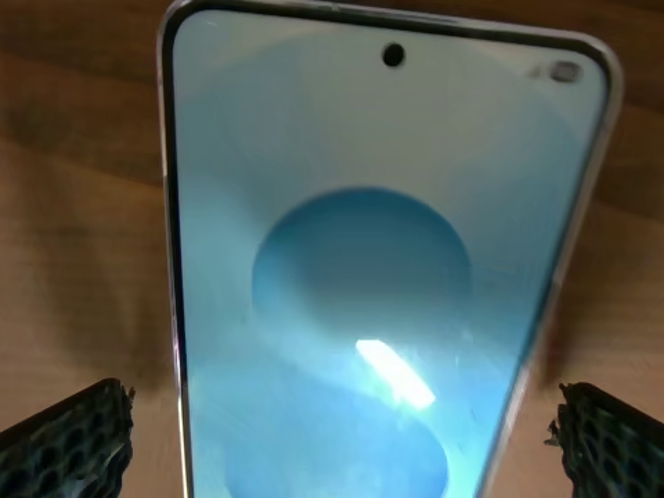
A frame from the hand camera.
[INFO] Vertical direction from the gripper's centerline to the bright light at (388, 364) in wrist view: up
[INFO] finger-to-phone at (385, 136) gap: 5.7 cm
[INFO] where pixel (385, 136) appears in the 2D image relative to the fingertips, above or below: above
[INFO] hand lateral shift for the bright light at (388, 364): 1.0 cm to the right
